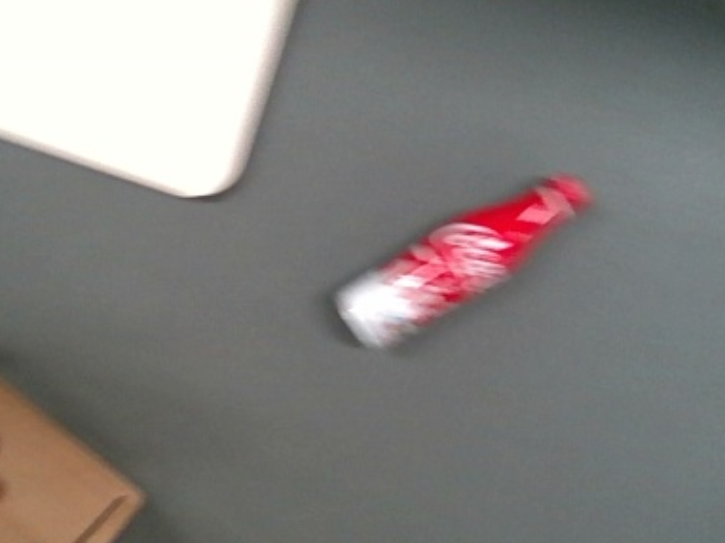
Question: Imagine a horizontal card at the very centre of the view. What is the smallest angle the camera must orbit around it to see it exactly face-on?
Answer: 6°.

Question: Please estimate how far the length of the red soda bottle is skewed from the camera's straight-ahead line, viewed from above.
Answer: 54°.

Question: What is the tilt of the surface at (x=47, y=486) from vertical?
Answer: 1°.

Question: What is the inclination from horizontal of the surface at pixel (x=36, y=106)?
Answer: 1°.

